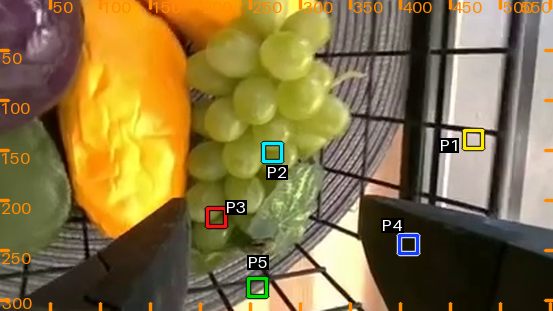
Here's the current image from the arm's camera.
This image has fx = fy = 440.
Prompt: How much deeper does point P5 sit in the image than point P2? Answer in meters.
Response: Point P5 is farther from the camera than point P2 by 0.091 m.

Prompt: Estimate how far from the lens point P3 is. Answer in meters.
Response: The camera's distance to point P3 comes out to 0.205 m.

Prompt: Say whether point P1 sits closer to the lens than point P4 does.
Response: No.

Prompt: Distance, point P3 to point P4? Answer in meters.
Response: distance from point P3 to point P4 is roughly 0.131 m

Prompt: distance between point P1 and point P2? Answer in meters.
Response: The distance separating point P1 and point P2 is roughly 0.210 m.

